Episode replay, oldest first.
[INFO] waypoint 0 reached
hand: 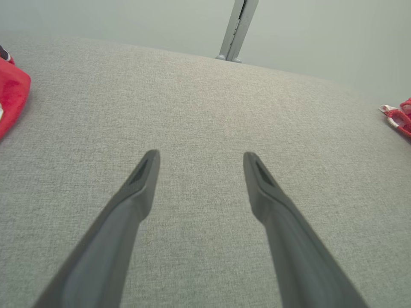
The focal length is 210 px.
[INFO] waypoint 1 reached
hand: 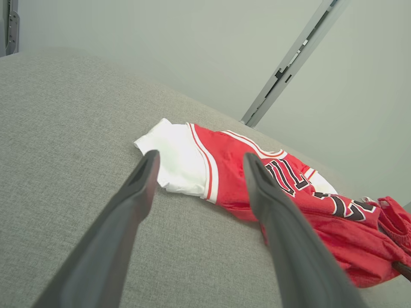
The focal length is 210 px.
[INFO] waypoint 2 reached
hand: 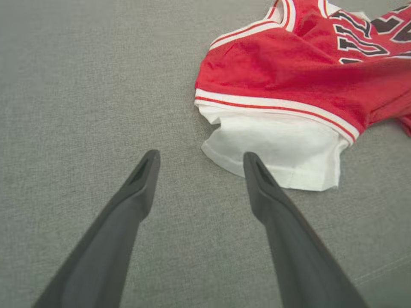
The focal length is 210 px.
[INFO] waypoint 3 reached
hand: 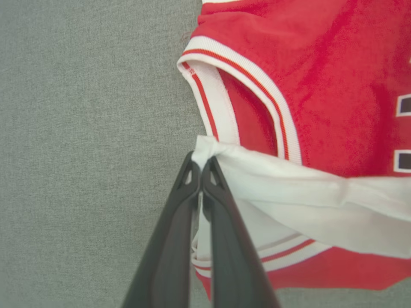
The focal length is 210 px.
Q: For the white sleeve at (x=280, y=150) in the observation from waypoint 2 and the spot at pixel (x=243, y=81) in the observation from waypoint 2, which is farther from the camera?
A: the spot at pixel (x=243, y=81) in the observation from waypoint 2
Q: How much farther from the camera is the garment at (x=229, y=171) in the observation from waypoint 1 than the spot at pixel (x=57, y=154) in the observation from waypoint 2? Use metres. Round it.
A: 0.11 m
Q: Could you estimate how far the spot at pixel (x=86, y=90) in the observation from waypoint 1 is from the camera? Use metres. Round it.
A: 0.32 m
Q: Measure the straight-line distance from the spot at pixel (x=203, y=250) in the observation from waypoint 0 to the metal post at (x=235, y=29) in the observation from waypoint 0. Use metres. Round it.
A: 0.77 m
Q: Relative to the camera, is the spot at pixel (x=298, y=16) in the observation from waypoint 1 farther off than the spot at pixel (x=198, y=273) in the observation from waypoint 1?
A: yes
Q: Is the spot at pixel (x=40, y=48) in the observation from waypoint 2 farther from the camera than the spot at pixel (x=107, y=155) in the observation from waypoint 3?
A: yes
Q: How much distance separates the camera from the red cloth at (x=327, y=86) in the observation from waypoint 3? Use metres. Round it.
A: 0.15 m
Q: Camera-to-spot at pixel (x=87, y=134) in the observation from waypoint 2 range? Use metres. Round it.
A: 0.18 m
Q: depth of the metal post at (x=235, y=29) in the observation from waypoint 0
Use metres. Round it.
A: 0.73 m
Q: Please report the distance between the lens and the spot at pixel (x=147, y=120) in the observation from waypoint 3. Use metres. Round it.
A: 0.17 m
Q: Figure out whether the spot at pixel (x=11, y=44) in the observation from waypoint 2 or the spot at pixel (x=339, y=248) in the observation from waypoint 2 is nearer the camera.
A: the spot at pixel (x=339, y=248) in the observation from waypoint 2
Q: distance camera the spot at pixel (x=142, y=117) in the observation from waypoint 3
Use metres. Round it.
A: 0.17 m
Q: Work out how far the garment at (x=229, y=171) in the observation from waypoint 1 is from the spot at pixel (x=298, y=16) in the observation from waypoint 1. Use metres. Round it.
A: 0.73 m
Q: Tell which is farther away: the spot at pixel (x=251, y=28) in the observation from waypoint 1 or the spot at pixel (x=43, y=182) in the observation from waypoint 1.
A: the spot at pixel (x=251, y=28) in the observation from waypoint 1
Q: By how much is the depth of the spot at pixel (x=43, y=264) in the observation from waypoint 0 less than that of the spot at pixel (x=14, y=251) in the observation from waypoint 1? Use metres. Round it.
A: 0.02 m
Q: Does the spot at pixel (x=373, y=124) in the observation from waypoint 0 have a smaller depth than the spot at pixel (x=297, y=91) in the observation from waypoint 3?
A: no
